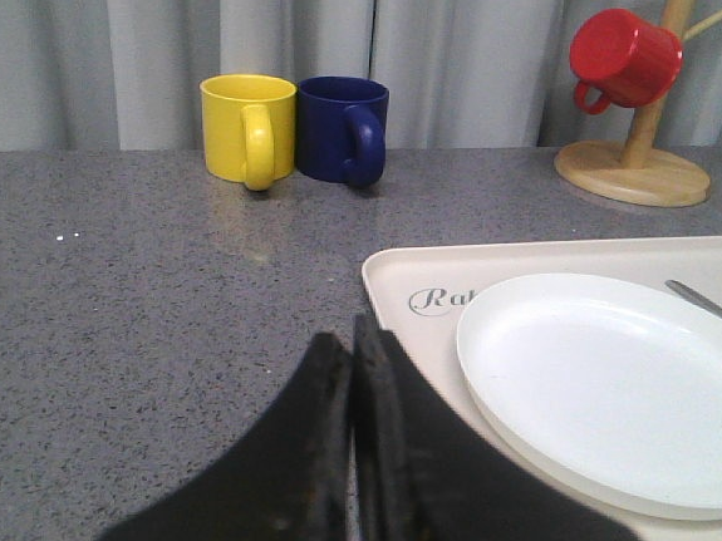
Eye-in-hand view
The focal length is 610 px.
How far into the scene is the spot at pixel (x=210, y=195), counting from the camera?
54.8 centimetres
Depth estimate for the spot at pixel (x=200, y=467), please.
29.7 centimetres
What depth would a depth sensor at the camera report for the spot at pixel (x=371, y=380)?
10.2 centimetres
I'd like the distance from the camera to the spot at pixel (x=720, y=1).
66.0 centimetres
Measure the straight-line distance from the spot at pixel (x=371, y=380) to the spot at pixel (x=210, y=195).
47.4 centimetres
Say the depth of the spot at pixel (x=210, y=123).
55.9 centimetres
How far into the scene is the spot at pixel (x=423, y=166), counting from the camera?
64.0 centimetres
